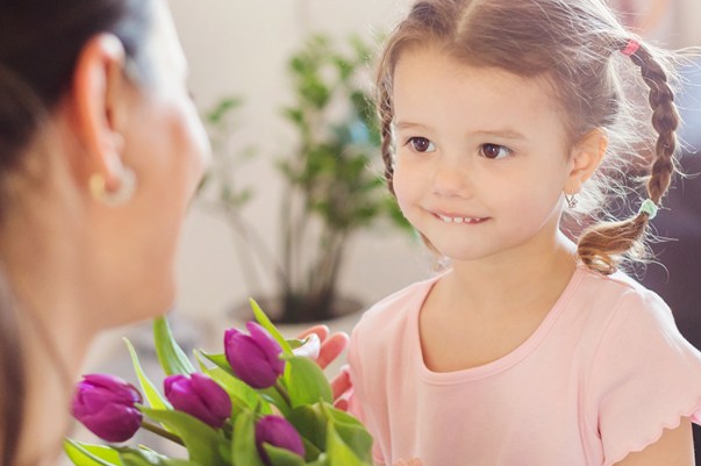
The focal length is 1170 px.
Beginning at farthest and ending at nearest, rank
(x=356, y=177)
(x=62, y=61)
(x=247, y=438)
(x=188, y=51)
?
(x=188, y=51)
(x=356, y=177)
(x=247, y=438)
(x=62, y=61)

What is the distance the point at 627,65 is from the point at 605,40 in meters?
0.12

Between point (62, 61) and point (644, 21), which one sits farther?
point (644, 21)

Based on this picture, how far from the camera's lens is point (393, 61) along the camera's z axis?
111cm

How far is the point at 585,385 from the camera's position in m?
1.03

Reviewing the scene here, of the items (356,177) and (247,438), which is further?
(356,177)

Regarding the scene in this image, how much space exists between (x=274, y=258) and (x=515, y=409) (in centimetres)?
241

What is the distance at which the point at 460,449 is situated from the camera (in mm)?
1090

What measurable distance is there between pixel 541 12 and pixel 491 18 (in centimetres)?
5

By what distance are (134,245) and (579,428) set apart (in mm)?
464

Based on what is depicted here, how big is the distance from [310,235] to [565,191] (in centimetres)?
233

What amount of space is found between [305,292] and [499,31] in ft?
6.82

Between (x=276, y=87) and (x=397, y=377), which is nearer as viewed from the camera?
(x=397, y=377)

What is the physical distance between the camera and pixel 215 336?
337 centimetres

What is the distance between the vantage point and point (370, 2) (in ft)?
10.8

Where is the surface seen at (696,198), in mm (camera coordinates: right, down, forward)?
(608, -61, 2037)

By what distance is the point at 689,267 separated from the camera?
2135 mm

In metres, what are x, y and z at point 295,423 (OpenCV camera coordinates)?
(-0.04, 0.15, 0.89)

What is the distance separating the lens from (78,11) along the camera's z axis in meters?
0.68

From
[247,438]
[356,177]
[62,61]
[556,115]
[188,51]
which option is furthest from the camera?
[188,51]

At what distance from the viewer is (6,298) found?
654 mm

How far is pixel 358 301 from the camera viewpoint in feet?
10.2

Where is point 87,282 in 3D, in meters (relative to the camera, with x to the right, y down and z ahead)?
(-0.17, 0.03, 0.75)
